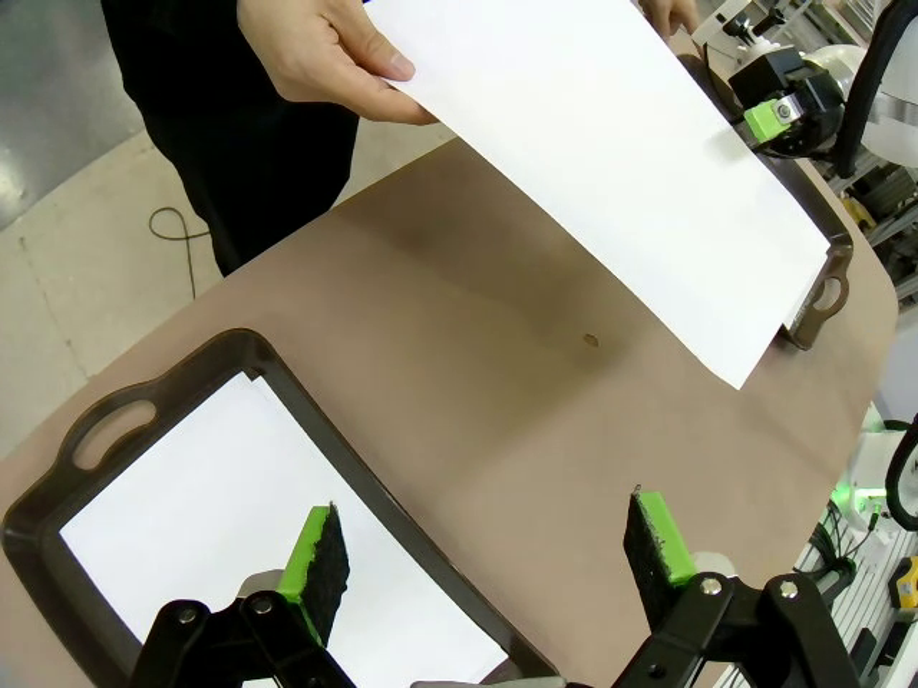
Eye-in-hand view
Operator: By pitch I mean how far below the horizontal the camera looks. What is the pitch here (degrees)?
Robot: 67
